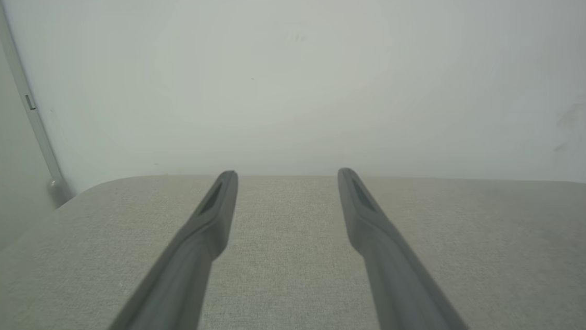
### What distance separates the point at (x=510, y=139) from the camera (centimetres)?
I'd estimate 65.3 cm.

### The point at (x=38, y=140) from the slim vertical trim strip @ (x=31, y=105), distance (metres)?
Straight line: 0.089 m.

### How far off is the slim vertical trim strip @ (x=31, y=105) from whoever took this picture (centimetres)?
About 61.3 cm.

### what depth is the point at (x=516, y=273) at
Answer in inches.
Looks like 10.8 in.

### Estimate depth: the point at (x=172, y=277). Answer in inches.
Looks like 2.5 in.

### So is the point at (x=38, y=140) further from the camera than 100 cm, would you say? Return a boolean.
False

